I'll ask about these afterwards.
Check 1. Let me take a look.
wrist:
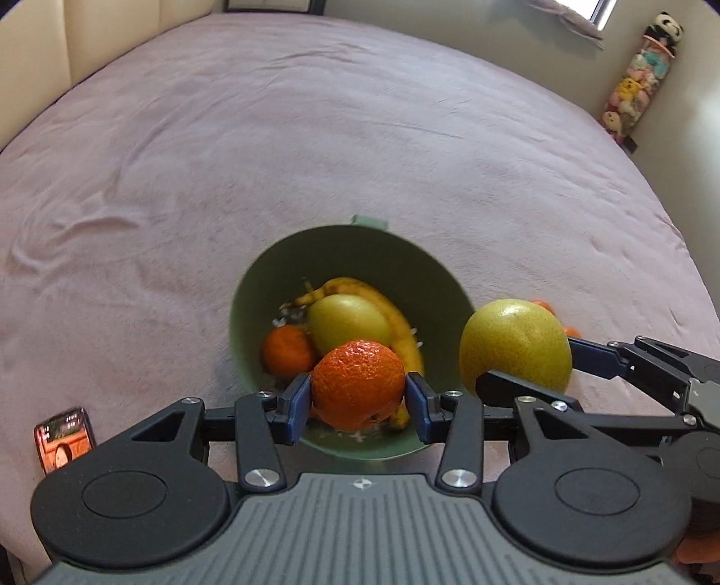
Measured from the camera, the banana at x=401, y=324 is 30 centimeters away.
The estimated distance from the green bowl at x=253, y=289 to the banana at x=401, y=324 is 13 centimeters.
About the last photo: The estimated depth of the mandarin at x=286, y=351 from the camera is 26 centimeters.
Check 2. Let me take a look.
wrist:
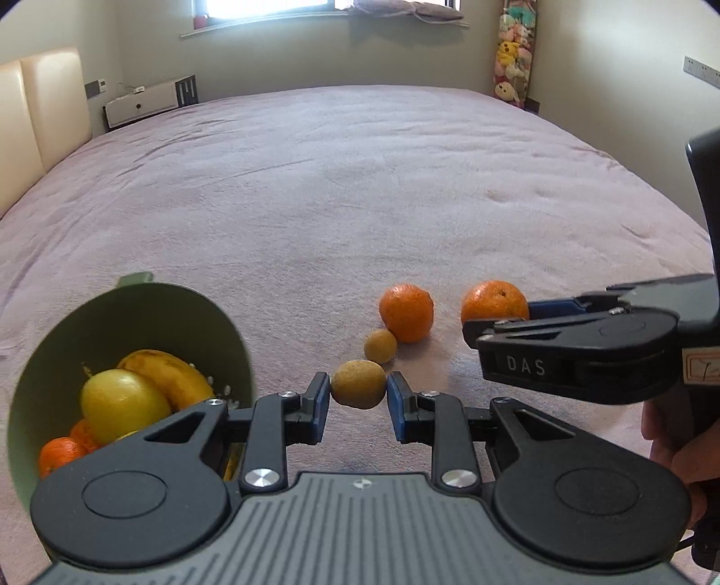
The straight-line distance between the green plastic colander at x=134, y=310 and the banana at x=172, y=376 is 6 centimeters.
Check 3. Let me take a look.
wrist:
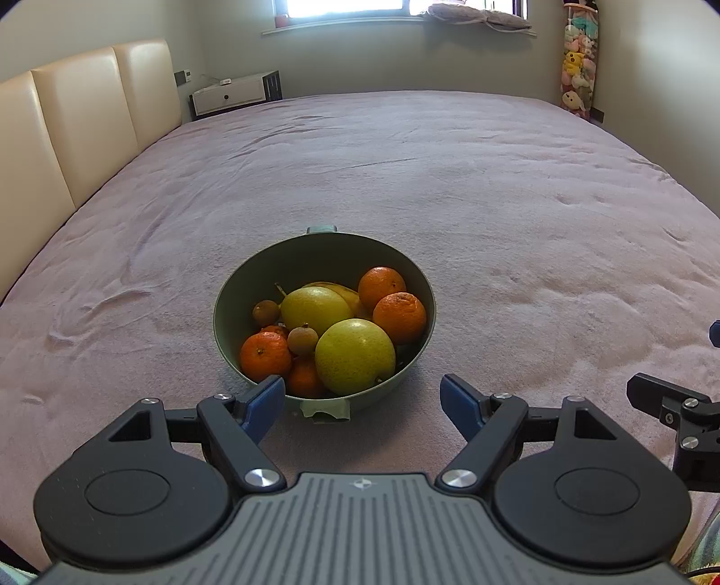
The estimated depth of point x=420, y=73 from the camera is 186 centimeters.
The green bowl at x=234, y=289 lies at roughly 31 centimeters from the camera.
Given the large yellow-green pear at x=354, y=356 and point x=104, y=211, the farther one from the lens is point x=104, y=211.
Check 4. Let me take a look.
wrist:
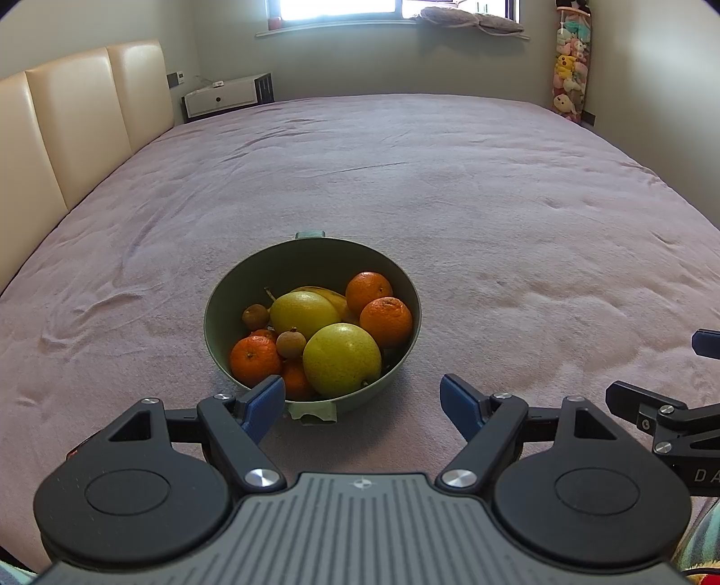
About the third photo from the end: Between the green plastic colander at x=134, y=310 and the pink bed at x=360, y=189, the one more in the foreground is the green plastic colander.
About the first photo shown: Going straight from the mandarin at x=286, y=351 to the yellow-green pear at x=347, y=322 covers 5 centimeters.
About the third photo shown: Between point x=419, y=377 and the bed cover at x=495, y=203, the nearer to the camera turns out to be point x=419, y=377.
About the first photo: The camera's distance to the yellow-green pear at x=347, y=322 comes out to 25 centimeters.
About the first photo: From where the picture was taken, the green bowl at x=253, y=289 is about 25 centimeters away.
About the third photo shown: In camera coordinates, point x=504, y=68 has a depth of 178 centimeters.
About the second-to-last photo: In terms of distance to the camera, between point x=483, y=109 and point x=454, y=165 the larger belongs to point x=483, y=109.
